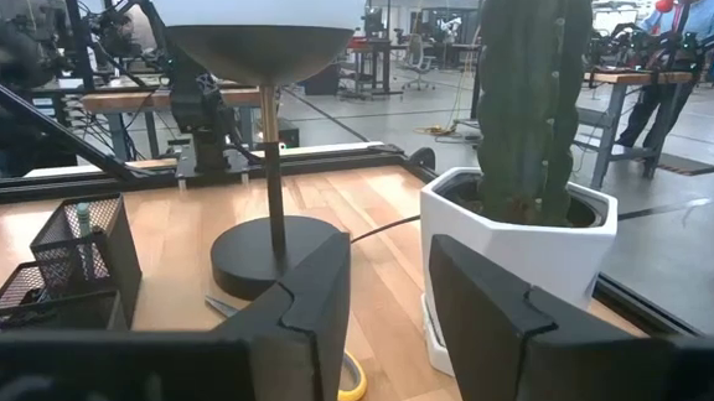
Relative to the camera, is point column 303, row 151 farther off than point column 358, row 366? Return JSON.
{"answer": true}
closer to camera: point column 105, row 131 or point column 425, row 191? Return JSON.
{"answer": "point column 425, row 191"}
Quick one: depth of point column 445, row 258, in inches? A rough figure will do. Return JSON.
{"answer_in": 4}
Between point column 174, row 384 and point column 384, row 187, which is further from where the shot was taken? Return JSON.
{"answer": "point column 384, row 187"}
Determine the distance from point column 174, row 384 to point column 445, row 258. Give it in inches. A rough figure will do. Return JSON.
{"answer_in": 3}
